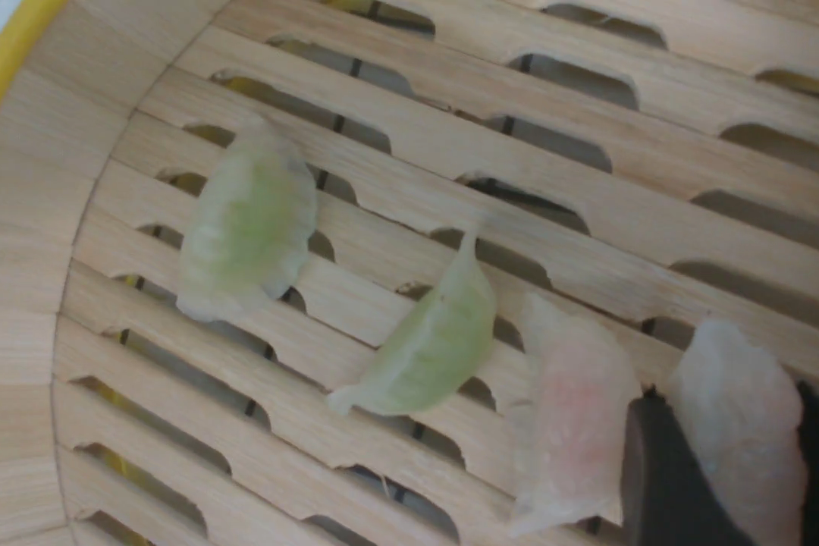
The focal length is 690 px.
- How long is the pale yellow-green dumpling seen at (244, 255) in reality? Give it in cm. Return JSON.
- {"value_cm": 4.6}
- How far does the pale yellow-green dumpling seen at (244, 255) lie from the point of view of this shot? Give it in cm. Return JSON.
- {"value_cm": 15.6}
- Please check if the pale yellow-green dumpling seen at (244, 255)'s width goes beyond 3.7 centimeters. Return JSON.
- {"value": false}
